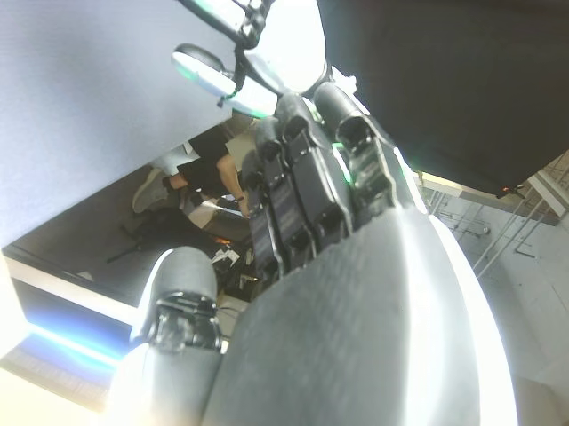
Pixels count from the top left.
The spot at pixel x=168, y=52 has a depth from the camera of 347 millimeters.
